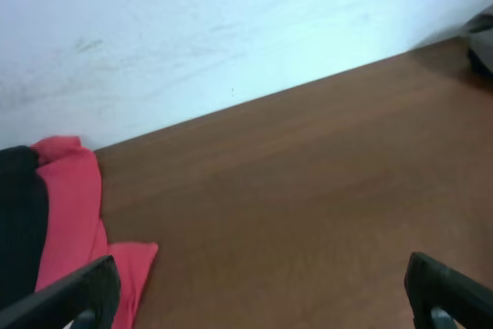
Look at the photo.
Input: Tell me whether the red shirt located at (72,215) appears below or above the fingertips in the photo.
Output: above
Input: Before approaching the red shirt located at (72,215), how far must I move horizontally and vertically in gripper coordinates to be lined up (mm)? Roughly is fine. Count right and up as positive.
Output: (-266, -169)
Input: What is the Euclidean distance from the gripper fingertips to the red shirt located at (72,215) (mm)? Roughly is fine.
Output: 410
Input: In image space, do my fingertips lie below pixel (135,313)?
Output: no
